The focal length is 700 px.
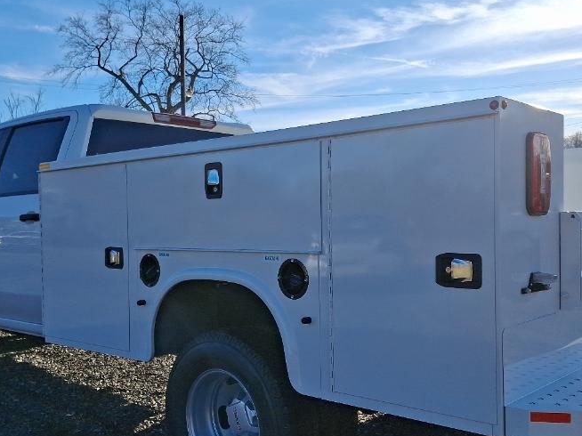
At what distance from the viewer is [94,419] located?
4.97 meters

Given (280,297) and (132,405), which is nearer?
(280,297)

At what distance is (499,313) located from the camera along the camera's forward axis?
8.07 ft

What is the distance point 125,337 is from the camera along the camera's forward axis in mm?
3993

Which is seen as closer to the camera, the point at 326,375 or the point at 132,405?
the point at 326,375

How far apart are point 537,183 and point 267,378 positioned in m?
1.43

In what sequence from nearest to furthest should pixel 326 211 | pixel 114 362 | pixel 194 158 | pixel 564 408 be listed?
pixel 564 408 → pixel 326 211 → pixel 194 158 → pixel 114 362

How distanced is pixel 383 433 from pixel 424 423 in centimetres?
189

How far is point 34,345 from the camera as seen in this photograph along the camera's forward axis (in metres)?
7.48

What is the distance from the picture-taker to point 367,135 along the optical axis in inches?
111

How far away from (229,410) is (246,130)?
3.58 meters

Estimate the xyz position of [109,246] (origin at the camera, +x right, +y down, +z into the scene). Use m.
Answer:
(-1.07, 0.17, 4.11)

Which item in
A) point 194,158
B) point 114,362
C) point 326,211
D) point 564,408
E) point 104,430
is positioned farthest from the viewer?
point 114,362

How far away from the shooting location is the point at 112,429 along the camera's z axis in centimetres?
474

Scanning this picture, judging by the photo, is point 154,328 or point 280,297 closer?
point 280,297

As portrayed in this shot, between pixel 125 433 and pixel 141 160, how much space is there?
1.95m

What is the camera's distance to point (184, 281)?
3633 mm

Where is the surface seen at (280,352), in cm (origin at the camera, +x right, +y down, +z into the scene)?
(-5, 63, 328)

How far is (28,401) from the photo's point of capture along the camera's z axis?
541cm

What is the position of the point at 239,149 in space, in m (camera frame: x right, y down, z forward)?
(-0.24, -0.32, 3.33)

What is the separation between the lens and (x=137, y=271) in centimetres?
392

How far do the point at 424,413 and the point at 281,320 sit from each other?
79 cm

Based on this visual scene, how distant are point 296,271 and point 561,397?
1.18 meters
